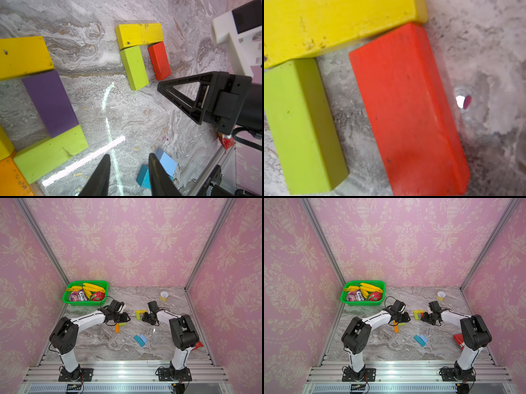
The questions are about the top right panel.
[request] Check whether the width of the lime green block located at (301, 125) is under 1.3 centimetres. Yes or no?
[reply] No.
[request] What would a ruler say the lime green block located at (301, 125) is, lengthwise? Report lengths in centimetres.
[reply] It's 6.0 centimetres long.
[request] From the lime green block located at (301, 125), how far is the red block located at (410, 111)? Report lengths in centimetres.
[reply] The distance is about 5.7 centimetres.
